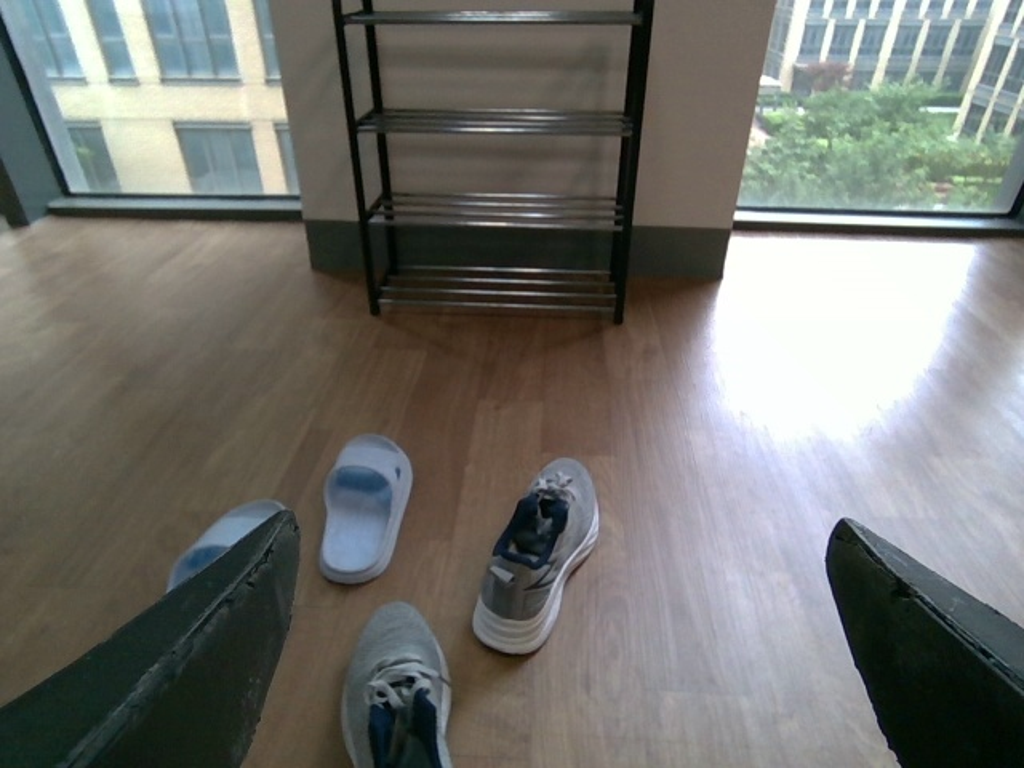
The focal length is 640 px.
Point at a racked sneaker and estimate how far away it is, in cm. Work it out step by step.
Position in the image: (549, 536)
Edge pixels: (501, 537), (569, 572)
Span in pixels = √((569 - 501)² + (572 - 537)²) = 76 px
Physical span ≈ 8.4 cm
Depth = focal length × physical span / span in pixels = 640 × 8.4 / 76 = 70.7 cm
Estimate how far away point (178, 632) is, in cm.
7.1
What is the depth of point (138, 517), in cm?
79.0
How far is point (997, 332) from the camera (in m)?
1.23
